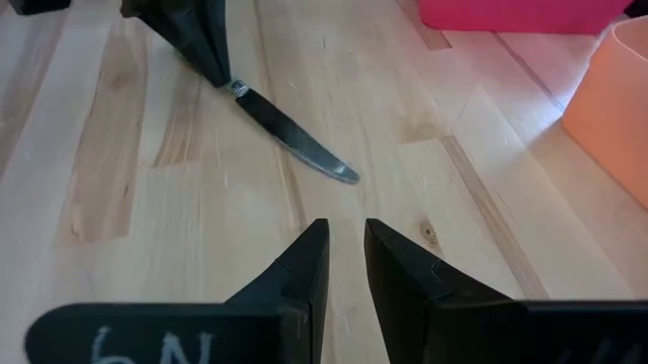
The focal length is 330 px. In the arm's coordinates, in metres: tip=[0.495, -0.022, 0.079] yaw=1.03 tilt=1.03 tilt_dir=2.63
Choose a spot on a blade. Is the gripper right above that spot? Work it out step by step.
Blade: at (279, 125)
Going straight down, the gripper lands at: (347, 308)
Offset right in the picture ≈ -0.043 m
Offset up in the picture ≈ 0.124 m
Picture right, in the arm's axes = (cos(yaw), sin(yaw)) = (cos(1.03), sin(1.03)) = (0.515, 0.857)
Picture up, in the arm's axes = (-sin(yaw), cos(yaw)) = (-0.857, 0.515)
Move = offset right · picture right + offset up · picture up = -0.043 · (0.515, 0.857) + 0.124 · (-0.857, 0.515) = (-0.128, 0.027) m
New position = tip + move = (0.495, -0.022) + (-0.128, 0.027) = (0.367, 0.005) m
Distance to move = √((-0.128)² + 0.027²) = 0.131 m
Lined up (within 0.02 m)? 0.131 ≥ 0.02, so no
